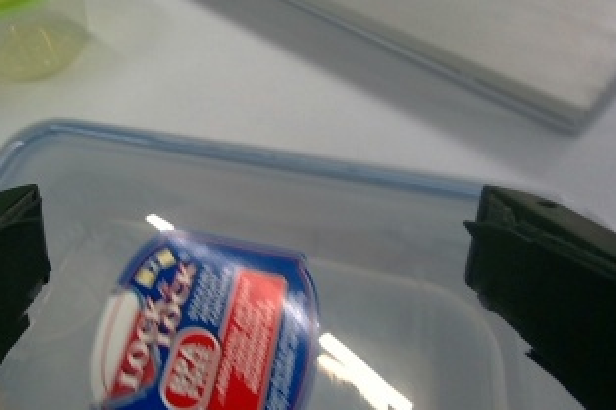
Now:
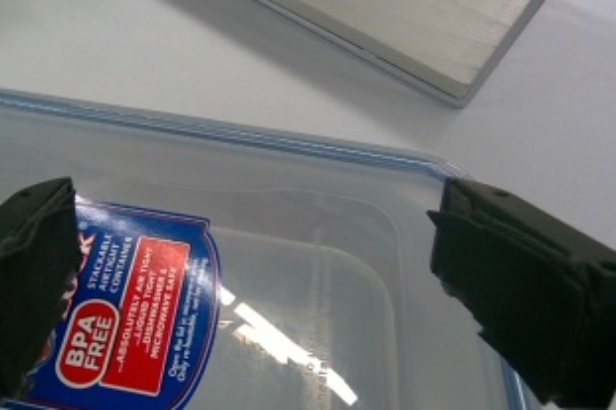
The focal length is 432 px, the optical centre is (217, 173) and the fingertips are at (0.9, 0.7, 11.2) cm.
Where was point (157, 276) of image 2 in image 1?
[255, 309]
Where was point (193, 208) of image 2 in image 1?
[289, 242]
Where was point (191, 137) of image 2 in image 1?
[280, 168]
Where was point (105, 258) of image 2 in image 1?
[207, 290]
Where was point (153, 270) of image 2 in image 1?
[251, 303]
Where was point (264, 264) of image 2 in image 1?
[363, 301]
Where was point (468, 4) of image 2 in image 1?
[586, 19]
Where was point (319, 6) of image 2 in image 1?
[412, 31]
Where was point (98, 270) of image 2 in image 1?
[200, 302]
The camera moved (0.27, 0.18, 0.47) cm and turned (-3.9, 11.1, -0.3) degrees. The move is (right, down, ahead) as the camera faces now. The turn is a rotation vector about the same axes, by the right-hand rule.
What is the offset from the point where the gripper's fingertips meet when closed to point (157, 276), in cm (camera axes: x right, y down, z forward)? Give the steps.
In image 1: (255, 309)
Lens distortion: small, but there's too little parallax to triangulate reliably
Estimated depth ≈ 9.5 cm
Right of the camera = (x − centre x) × depth / focal length = (157 − 217) × 9.5 / 432 = -1.3 cm
Down from the camera = (y − centre y) × depth / focal length = (276 − 173) × 9.5 / 432 = 2.3 cm
From the fingertips = (right, down, depth) − fingertips = (-1.3, 2.3, 9.5) − (0.9, 0.7, 11.2) = (-2.2, 1.6, -1.7) cm
If I closed now, would that point be between the fingertips? maybe
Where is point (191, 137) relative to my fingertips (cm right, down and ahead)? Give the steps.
In image 1: (280, 168)
Lens distortion: small
Without the rotation = (280, 168) rotated by (3.9, -11.1, 0.3) degrees = (196, 139)
Shift in x = 196 − 191 = 5 px, too small to triangulate
Estimated depth ≈ 22.4 cm
Right of the camera = (x − centre x) × depth / focal length = (191 − 217) × 22.4 / 432 = -1.3 cm
Down from the camera = (y − centre y) × depth / focal length = (137 − 173) × 22.4 / 432 = -1.9 cm
From the fingertips = (right, down, depth) − fingertips = (-1.3, -1.9, 22.4) − (0.9, 0.7, 11.2) = (-2.2, -2.6, 11.2) cm
If I closed now, would that point be between the fingertips? no
